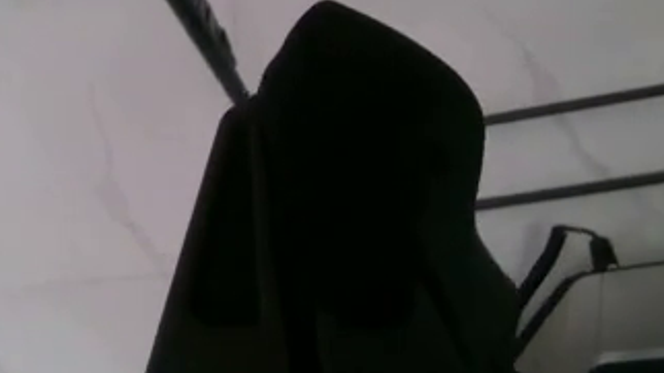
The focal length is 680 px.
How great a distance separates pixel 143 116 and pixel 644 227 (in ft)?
2.846

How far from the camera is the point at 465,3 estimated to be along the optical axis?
1.254 meters

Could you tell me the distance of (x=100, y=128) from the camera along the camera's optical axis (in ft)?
4.141

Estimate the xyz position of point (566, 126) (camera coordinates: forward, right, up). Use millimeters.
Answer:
(1157, 373, 101)

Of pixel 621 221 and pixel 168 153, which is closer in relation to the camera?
pixel 621 221

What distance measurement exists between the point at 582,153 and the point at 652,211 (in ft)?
0.422

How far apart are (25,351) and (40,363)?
1.54 inches

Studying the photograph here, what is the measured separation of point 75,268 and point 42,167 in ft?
0.752

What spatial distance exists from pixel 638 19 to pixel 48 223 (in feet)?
3.641

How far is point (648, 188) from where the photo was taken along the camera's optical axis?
1.112 meters

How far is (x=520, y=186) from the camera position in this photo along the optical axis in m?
1.134

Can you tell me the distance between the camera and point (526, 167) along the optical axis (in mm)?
1144

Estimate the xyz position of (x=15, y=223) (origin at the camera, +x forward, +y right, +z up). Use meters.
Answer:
(1.219, -0.613, -0.075)

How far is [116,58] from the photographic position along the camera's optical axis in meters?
1.311

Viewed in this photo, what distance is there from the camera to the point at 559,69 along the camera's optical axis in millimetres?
1191

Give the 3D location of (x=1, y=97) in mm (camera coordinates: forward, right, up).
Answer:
(1316, -704, 187)

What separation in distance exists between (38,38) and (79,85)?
17.5 cm

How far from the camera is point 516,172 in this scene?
1.143m

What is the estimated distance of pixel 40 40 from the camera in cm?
135.0
